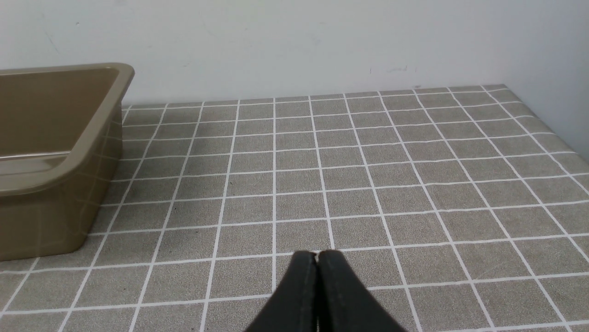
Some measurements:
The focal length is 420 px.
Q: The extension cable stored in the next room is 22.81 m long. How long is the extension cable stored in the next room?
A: The extension cable is 22.81 m long.
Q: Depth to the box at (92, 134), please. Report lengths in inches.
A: 12.5
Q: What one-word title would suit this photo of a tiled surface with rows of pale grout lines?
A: Tiles
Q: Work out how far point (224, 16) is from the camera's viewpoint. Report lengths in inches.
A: 20.2
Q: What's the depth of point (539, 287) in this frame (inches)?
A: 11.7
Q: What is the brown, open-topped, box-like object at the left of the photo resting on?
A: It is resting on the grey tiled surface.
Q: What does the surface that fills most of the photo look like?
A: It is a grey surface divided by pale lines into a grid of tiles.
